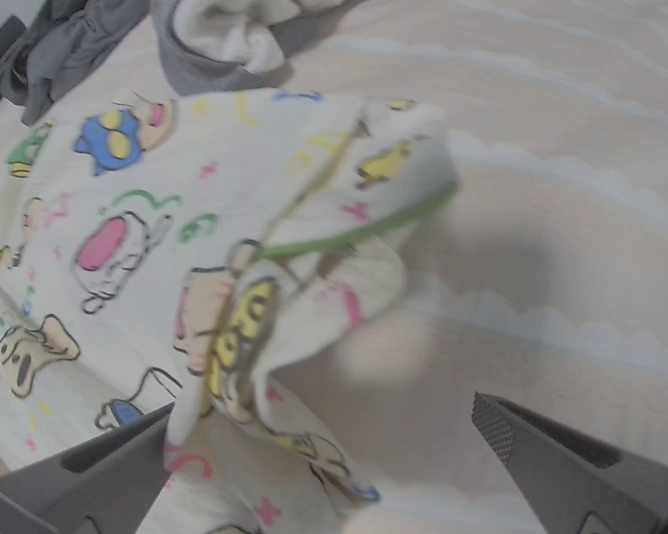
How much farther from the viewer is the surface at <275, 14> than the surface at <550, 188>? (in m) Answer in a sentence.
The surface at <275, 14> sits 0.023 m further back.

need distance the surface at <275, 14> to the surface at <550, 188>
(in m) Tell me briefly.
Around 0.179 m.

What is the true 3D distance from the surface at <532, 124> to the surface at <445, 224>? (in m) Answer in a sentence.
They're about 0.082 m apart.

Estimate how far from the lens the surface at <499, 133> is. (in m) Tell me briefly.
Close to 0.126 m.

